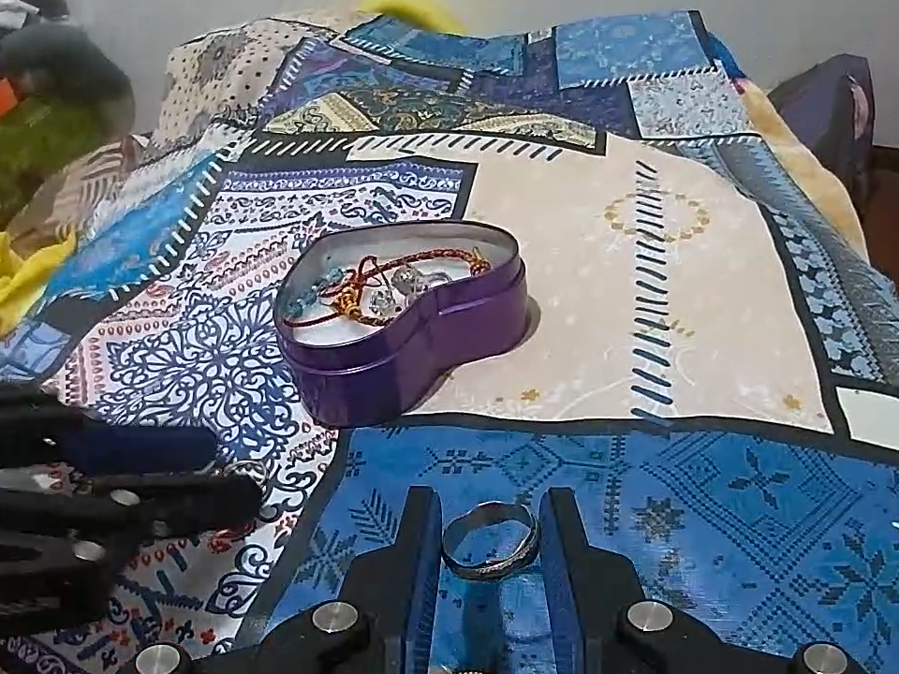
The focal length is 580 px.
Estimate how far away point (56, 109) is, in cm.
126.1
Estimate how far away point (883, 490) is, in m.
0.15
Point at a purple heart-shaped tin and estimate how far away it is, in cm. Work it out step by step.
Position in the image: (405, 383)
Opposite edges: (282, 352), (525, 276)
Apparent size = √((525 − 282)² + (352 − 276)²) = 255 px
Actual size ≈ 9.3 cm
Distance from the camera = focal length × actual size ÷ apparent size = 580 × 9.3 ÷ 255 = 21.2 cm
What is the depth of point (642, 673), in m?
0.07
